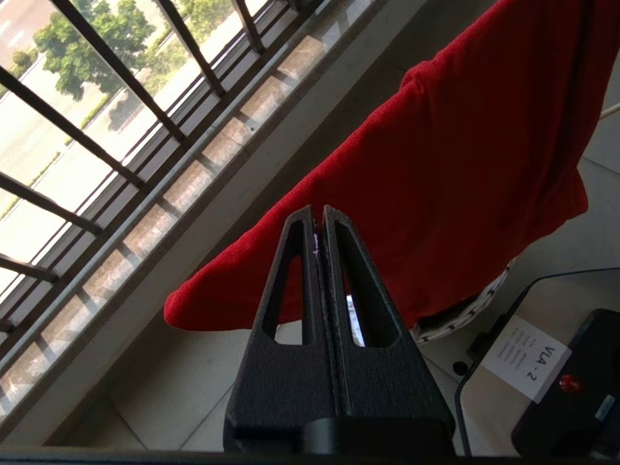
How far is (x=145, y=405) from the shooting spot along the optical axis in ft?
3.382

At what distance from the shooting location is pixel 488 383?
0.688m

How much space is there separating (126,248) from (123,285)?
0.078m

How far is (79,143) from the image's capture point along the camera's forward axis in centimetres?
72.2

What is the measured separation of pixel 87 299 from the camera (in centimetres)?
84.2

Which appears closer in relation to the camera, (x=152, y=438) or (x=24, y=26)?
(x=24, y=26)

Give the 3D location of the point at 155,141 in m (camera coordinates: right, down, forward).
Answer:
(-0.326, -0.193, 0.866)

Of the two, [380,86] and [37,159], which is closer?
[37,159]

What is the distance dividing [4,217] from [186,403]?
23.51 inches

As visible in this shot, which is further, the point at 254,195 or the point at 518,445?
the point at 254,195

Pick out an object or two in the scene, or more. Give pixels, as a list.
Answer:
- red cloth (447, 161)

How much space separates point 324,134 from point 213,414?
2.549 feet

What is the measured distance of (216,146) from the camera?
0.904m

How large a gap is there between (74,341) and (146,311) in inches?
7.20

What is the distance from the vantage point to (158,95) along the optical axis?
823 millimetres

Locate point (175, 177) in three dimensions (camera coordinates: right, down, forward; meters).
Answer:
(-0.291, -0.119, 0.887)

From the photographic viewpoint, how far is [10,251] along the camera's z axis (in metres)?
0.751

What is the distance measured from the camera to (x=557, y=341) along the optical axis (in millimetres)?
691
